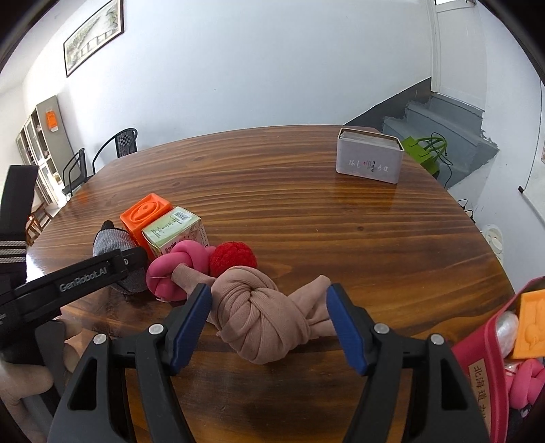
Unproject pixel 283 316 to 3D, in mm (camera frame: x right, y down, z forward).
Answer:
(9, 49, 115)

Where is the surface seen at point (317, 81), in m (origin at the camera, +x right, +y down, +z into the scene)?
(0.394, -1.192, 1.299)

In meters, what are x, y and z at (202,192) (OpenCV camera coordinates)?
(-0.103, -0.064, 0.314)

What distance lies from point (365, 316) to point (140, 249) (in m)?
0.176

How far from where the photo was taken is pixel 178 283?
153mm

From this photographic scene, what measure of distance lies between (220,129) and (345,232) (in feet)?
5.920

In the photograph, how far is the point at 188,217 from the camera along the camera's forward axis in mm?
191

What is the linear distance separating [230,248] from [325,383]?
0.127 meters

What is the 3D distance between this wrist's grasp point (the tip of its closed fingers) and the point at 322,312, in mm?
39

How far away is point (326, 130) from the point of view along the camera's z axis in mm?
510

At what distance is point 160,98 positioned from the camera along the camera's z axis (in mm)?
1474

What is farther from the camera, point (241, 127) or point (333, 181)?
point (241, 127)

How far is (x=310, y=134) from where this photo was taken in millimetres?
485

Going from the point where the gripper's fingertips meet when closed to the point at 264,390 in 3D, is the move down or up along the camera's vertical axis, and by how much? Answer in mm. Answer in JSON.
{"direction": "down", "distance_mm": 71}

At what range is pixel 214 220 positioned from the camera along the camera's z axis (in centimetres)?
25.7

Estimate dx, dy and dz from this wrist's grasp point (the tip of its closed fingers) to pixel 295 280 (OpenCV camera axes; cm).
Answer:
(2.3, 0.6, 5.2)

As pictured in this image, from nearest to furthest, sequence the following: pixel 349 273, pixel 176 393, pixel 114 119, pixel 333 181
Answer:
pixel 176 393 → pixel 349 273 → pixel 333 181 → pixel 114 119

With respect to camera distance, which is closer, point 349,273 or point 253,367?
point 253,367

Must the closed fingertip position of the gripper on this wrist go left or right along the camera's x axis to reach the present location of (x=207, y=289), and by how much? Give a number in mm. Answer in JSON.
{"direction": "left", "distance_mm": 35}

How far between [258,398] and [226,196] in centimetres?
25.5

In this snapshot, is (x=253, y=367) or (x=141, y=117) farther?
(x=141, y=117)

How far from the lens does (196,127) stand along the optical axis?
1.679 m

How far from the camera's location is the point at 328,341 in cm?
13.6

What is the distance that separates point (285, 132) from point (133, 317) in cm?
52.3

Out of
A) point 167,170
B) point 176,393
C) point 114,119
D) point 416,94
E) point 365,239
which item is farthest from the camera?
point 114,119

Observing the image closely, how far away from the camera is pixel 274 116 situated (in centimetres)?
155.6

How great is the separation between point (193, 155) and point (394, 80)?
175.2 cm
